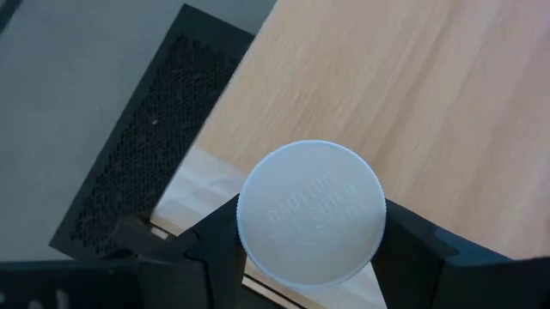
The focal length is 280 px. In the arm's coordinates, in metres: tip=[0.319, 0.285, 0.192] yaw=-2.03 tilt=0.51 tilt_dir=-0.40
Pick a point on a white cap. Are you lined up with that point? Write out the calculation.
White cap: pixel (311, 213)
Where the gripper would land: (303, 205)
Error right in the picture ≈ 0.000 m
Error up in the picture ≈ -0.001 m
Picture right, in the arm's axes = (cos(yaw), sin(yaw)) = (cos(-2.03), sin(-2.03)) = (-0.443, -0.896)
Picture up, in the arm's axes = (-sin(yaw), cos(yaw)) = (0.896, -0.443)
Move = error right · picture right + error up · picture up = 0.000 · (-0.443, -0.896) + (-0.001) · (0.896, -0.443) = (-0.001, 0.000) m
Target = tip + move = (0.319, 0.285) + (-0.001, 0.000) = (0.318, 0.285) m
Length of the move = √((-0.001)² + 0.000²) = 0.001 m
Lined up (within 0.02 m)? 0.001 < 0.02, so yes
